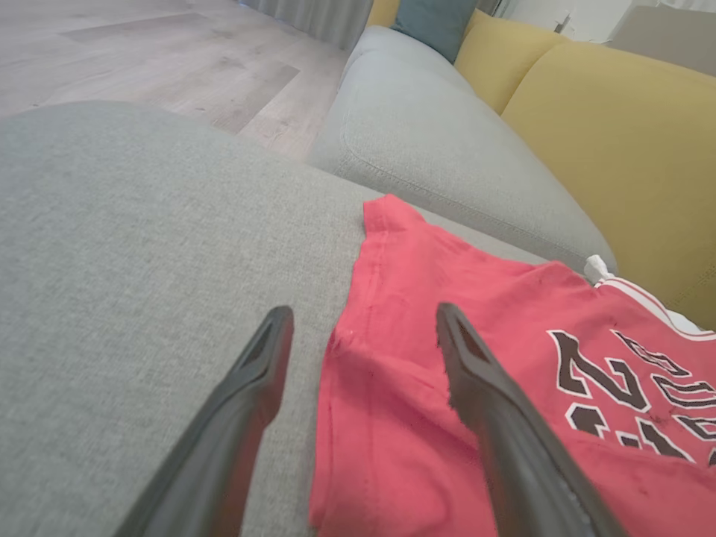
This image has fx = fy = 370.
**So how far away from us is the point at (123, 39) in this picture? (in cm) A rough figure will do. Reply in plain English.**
Relative to the camera, the point at (123, 39) sits at a depth of 145 centimeters.

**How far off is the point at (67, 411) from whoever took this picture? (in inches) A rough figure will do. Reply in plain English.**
Looking through the camera, the point at (67, 411) is about 5 inches away.

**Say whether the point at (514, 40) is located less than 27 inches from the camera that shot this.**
no

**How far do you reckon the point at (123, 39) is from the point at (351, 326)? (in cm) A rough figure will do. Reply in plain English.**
The point at (123, 39) and the point at (351, 326) are 184 centimeters apart.

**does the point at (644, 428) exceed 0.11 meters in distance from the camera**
yes

